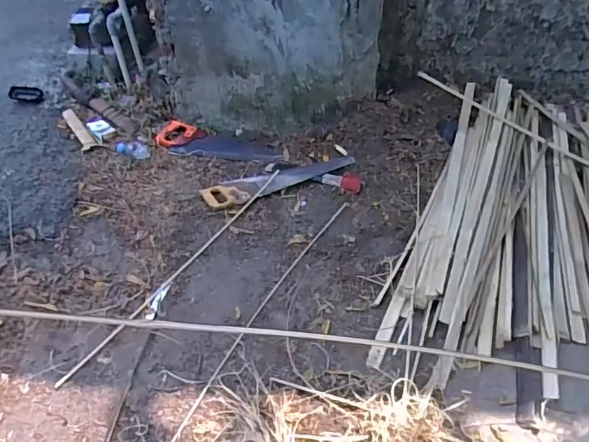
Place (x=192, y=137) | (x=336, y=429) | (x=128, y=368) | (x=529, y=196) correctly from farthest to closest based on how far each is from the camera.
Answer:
(x=192, y=137) → (x=529, y=196) → (x=128, y=368) → (x=336, y=429)

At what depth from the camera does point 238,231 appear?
1460 millimetres

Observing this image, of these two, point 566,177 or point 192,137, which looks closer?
point 566,177

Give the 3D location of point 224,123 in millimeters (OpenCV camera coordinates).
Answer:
(-270, -379, 1848)

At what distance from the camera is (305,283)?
51.51 inches

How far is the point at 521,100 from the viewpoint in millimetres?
1844

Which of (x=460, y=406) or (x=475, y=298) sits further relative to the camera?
(x=475, y=298)

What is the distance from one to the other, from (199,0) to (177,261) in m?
0.844

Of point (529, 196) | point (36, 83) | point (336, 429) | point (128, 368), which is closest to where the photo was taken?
point (336, 429)

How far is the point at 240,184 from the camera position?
1.588 metres

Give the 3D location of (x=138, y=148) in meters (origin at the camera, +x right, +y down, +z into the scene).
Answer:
(-0.553, -0.257, 1.693)

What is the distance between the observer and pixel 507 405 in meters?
1.029

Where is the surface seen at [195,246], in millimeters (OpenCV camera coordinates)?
(-293, 76, 1412)

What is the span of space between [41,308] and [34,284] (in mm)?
104

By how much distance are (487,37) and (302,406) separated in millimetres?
1573

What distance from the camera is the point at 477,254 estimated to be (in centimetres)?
130.9

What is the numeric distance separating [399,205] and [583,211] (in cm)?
55.7

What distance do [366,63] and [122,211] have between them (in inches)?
37.96

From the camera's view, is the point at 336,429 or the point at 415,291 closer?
the point at 336,429

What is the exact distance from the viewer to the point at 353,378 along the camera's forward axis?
1.071 metres

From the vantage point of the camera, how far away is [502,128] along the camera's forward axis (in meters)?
1.672

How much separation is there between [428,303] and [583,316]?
0.388m

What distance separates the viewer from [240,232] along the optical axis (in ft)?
4.780
